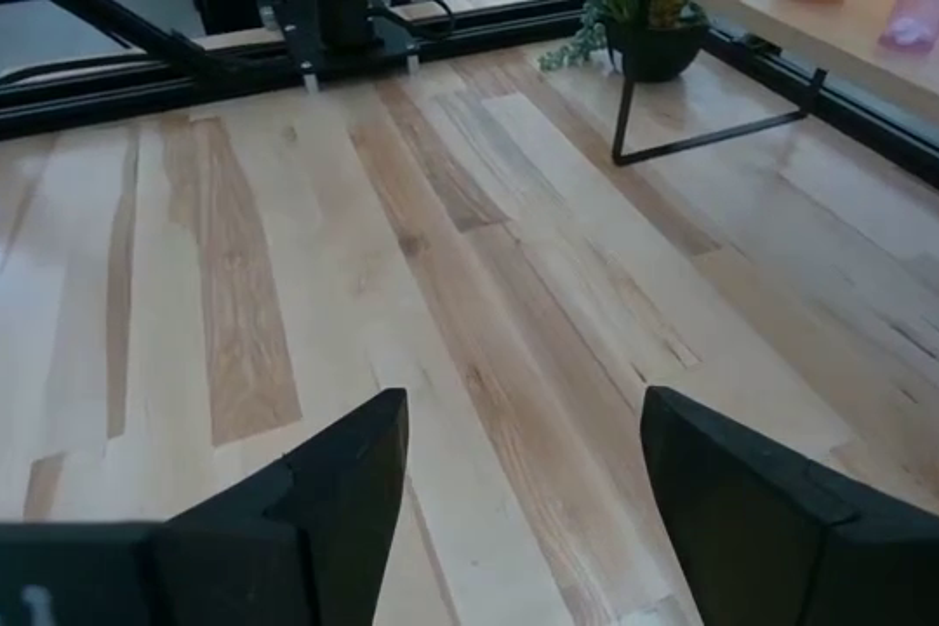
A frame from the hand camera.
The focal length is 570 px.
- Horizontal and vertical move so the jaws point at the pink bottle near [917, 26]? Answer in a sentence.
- The horizontal and vertical correction to target the pink bottle near [917, 26] is 18.5 centimeters to the right and 8.8 centimeters up.
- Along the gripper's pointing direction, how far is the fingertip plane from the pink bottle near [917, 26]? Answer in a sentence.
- The remaining forward travel before the fingers are even with the pink bottle near [917, 26] is 18.3 centimeters.
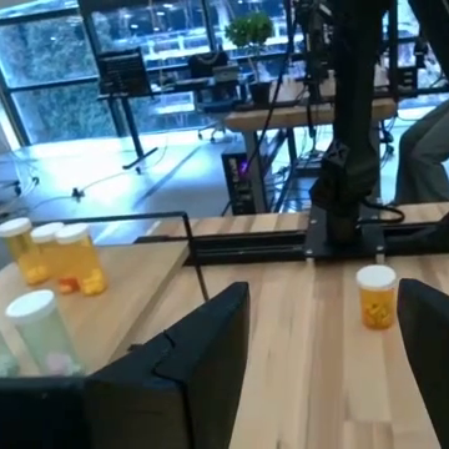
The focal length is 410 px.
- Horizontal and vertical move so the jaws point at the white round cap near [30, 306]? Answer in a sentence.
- The horizontal and vertical correction to target the white round cap near [30, 306] is 16.1 centimeters to the left and 6.9 centimeters down.
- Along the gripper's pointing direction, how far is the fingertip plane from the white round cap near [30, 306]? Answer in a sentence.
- The remaining forward travel before the fingers are even with the white round cap near [30, 306] is 10.9 centimeters.
